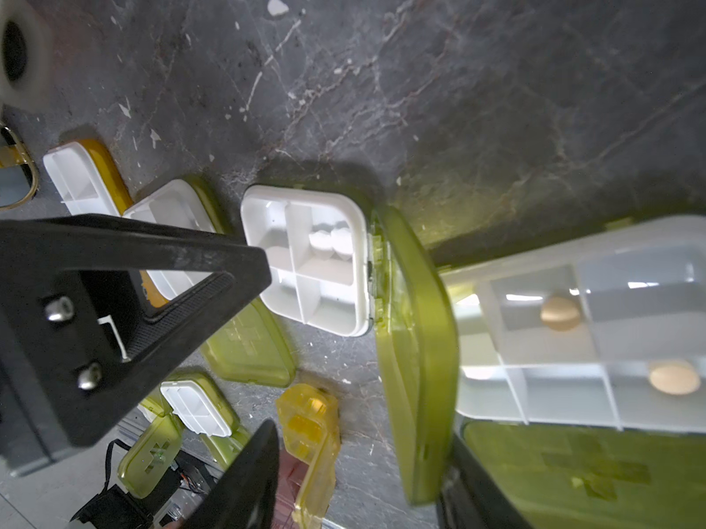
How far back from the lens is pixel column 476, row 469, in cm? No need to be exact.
Roughly 7 cm
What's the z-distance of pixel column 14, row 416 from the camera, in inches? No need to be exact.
Roughly 3 in
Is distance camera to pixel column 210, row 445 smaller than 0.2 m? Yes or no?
No
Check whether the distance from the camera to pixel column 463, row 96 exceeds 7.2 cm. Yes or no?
Yes
